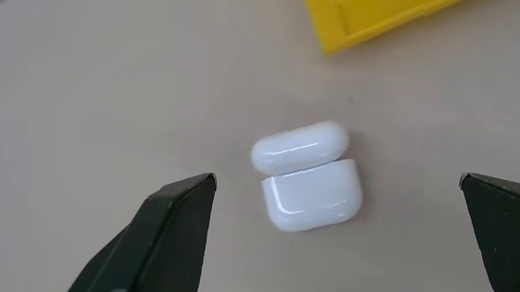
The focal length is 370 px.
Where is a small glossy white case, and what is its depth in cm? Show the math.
Pixel: (313, 190)
Edges: (295, 130), (319, 225)
Apparent size = sqrt((319 - 295)**2 + (225 - 130)**2) = 98 px
Physical size ~ 5.1 cm
Depth = focal length * physical size / apparent size = 370 * 5.1 / 98 = 19.3 cm
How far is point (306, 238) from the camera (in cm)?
20.1
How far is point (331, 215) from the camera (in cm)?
19.2
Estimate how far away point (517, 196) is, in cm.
7.8
